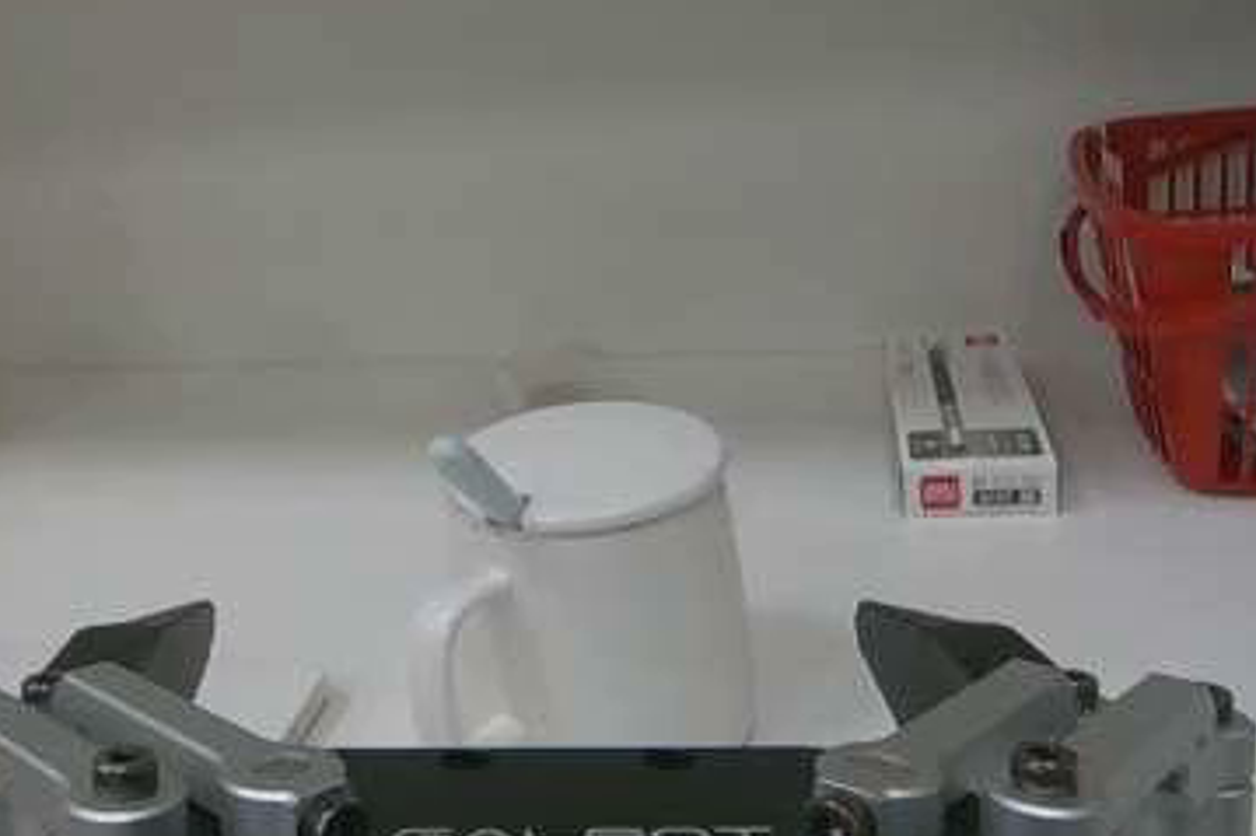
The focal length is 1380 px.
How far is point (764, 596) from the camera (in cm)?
49.9
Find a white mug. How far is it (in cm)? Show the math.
Pixel: (596, 564)
Edge pixels: (453, 573), (739, 573)
Apparent size = 739 - 453 = 286 px
True size ≈ 8.4 cm
Depth = focal length * true size / apparent size = 1380 * 8.4 / 286 = 40.5 cm
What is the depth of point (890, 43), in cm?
65.0
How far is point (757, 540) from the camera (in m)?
0.538
